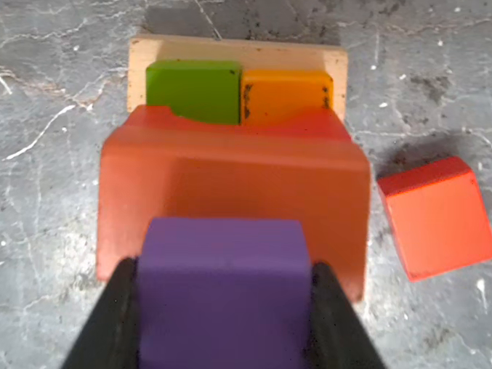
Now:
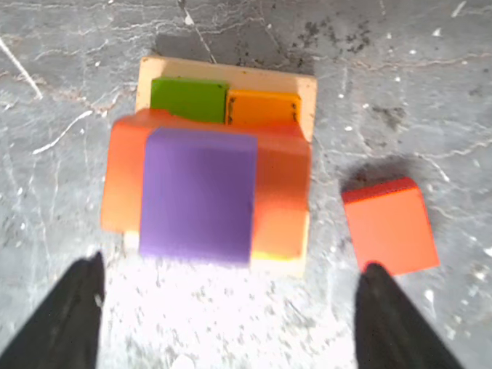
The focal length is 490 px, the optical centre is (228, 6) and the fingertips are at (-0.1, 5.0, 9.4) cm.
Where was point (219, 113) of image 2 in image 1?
[233, 106]
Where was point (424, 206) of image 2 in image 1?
[477, 191]
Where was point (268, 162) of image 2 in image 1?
[314, 183]
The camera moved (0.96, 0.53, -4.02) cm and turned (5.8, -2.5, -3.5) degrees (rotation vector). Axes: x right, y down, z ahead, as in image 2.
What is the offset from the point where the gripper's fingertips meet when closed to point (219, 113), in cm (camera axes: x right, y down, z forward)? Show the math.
Match in image 1: (233, 106)
Lens distortion: small
Without the rotation = (233, 106) rotated by (-5.8, 2.5, 3.5) degrees = (247, 160)
Shift in y = 160 − 113 = 47 px
Pixels from centre = 160 − 6 = 154 px
Depth = (focal length × move down − pixels from centre × move ahead) ÷ shift = (490 × 0.53 − 154 × (-4.02)) ÷ 47 = (259.7 − (-619.08)) ÷ 47 = 878.78 ÷ 47 = 18.7 cm
Right of the camera ≈ -0.3 cm
Down from the camera ≈ 3.8 cm
From the fingertips = (right, down, depth) − fingertips = (-0.3, 3.8, 18.7) − (-0.1, 5.0, 9.4) = (-0.2, -1.2, 9.3) cm
Between the fingers? no
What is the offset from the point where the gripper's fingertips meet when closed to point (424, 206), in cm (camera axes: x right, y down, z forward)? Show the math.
Match in image 1: (477, 191)
Lens distortion: small
Without the rotation = (477, 191) rotated by (-5.8, 2.5, 3.5) degrees = (503, 272)
Shift in x = 503 − 424 = 79 px
Pixels from centre = 503 − 228 = 275 px
Depth = (focal length × move right − pixels from centre × move ahead) ÷ shift = (490 × 0.96 − 275 × (-4.02)) ÷ 79 = (470.4 − (-1105.5)) ÷ 79 = 1575.9 ÷ 79 = 19.9 cm
Right of the camera ≈ 8.0 cm
Down from the camera ≈ 7.7 cm
From the fingertips = (right, down, depth) − fingertips = (8.0, 7.7, 19.9) − (-0.1, 5.0, 9.4) = (8.1, 2.7, 10.5) cm
Between the fingers? no
